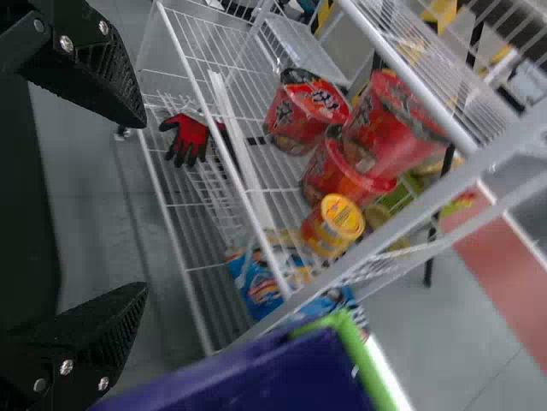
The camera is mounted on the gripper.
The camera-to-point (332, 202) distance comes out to 500 mm.
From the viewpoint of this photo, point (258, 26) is 853 mm away.
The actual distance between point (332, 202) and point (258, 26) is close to 587 mm.
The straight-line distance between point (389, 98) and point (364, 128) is 49 mm.
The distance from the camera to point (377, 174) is 496 mm.
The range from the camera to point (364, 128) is 465 mm.
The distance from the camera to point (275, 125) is 604 mm.
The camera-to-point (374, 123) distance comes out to 450 mm.
